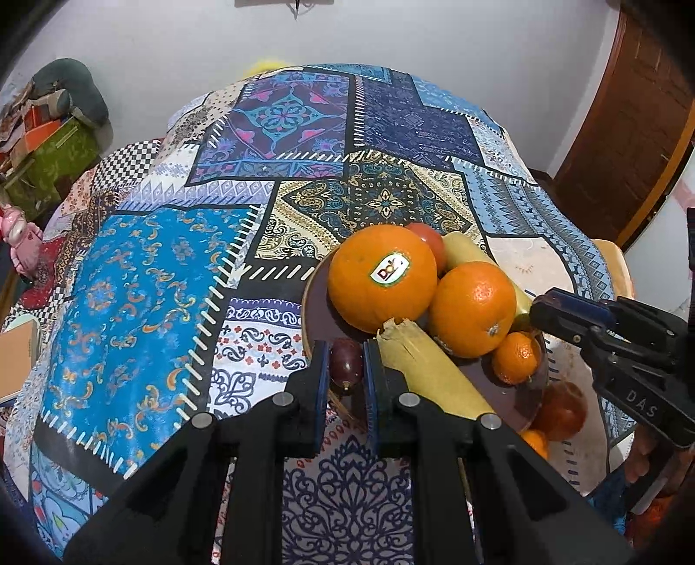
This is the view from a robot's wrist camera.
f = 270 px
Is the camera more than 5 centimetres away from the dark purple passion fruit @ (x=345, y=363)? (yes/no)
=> Yes.
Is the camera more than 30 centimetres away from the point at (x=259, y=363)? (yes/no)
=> No.
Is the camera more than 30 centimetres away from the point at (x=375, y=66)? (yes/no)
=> Yes.
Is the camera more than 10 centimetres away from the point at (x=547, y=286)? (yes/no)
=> Yes.
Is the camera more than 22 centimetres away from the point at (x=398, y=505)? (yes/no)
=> No.
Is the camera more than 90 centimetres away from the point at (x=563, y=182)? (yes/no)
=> Yes.
